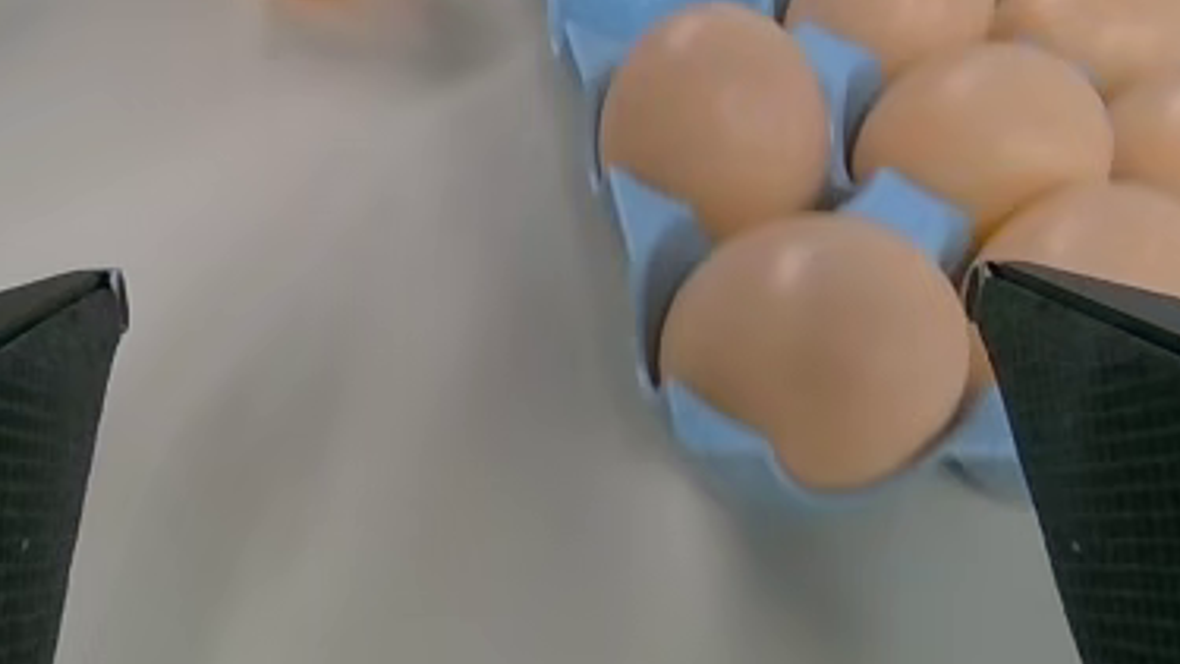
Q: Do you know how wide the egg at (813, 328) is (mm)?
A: Roughly 43 millimeters.
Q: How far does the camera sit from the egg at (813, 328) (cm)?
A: The egg at (813, 328) sits about 18.8 centimeters away.
